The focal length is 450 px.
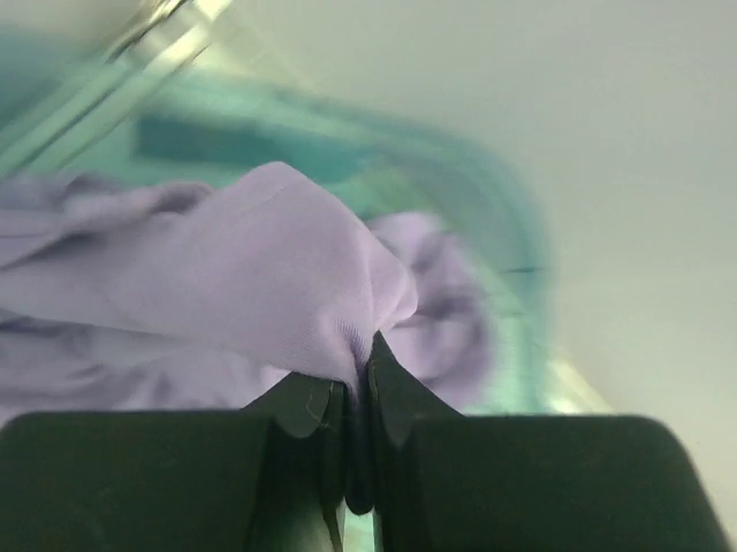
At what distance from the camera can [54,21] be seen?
9.20 inches

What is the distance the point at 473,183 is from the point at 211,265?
218mm

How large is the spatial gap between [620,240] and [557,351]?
0.159 metres

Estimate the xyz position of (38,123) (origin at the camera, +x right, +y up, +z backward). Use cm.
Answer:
(-17.2, 8.4, -24.0)

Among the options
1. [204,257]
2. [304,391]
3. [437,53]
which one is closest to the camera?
[304,391]

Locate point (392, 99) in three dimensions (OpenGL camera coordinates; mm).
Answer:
(21, 118, -295)

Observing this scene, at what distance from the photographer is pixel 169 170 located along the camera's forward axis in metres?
0.280

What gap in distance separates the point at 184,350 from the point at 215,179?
142 mm

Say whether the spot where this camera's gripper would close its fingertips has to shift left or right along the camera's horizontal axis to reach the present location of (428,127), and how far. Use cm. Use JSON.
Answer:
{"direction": "right", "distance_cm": 4.7}

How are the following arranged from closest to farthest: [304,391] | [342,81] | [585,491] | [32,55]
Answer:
[585,491], [304,391], [32,55], [342,81]

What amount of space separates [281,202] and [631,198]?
22.7cm

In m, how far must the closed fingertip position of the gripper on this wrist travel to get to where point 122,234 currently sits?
0.104

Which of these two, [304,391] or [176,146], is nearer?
[304,391]

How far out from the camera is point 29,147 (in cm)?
24.3

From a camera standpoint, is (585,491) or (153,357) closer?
(585,491)

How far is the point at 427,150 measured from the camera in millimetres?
299

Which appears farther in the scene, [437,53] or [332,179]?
[332,179]

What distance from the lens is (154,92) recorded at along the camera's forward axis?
259mm

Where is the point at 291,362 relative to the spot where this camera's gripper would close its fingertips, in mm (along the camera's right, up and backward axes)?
(-14, -1, 43)

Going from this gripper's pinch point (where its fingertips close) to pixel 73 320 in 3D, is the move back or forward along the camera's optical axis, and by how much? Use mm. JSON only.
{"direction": "forward", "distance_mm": 28}

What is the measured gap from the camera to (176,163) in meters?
0.281

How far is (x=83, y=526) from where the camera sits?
0.093 ft

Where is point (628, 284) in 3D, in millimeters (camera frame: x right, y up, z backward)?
(187, -3, -311)

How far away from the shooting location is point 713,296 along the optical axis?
0.281m

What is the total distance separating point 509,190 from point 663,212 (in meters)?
0.090

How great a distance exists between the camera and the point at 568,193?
0.934 ft
